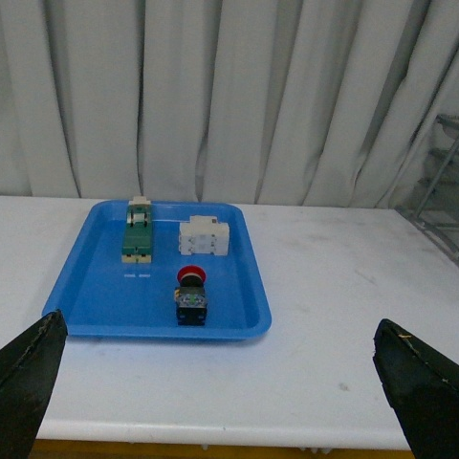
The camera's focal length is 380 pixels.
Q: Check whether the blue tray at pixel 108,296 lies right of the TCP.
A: No.
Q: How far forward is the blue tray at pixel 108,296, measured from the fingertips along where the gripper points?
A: 32.2 centimeters.
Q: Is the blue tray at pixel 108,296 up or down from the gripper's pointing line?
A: Down.
